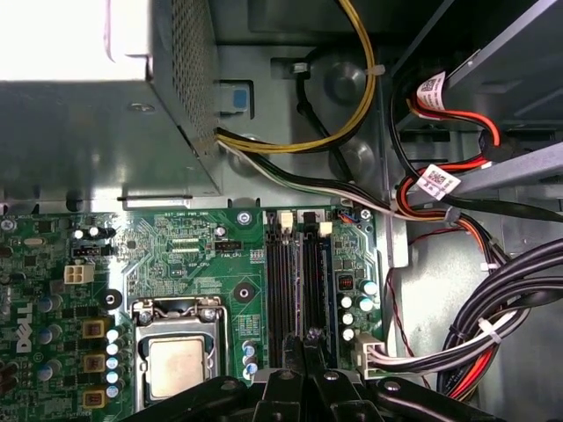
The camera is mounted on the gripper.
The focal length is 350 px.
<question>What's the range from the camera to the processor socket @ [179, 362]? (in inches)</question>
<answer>Approximately 7.5 inches</answer>
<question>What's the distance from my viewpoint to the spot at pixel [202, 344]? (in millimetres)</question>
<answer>Approximately 192 millimetres</answer>
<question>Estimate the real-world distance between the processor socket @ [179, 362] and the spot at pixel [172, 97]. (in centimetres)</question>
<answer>Approximately 15.5 centimetres</answer>
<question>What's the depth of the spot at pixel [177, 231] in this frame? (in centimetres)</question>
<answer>Approximately 20.2 centimetres</answer>
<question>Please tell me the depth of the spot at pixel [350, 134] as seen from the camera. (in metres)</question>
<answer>Approximately 0.183 metres</answer>
